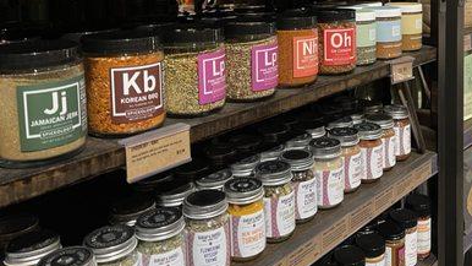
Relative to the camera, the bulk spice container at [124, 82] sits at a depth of 74.6 cm.
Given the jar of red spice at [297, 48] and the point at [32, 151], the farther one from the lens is the jar of red spice at [297, 48].
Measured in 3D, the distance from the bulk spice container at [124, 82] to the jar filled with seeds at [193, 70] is 9.3 cm.
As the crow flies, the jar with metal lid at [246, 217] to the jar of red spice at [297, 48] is 21.6 cm.
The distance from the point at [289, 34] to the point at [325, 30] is 7.7 cm.
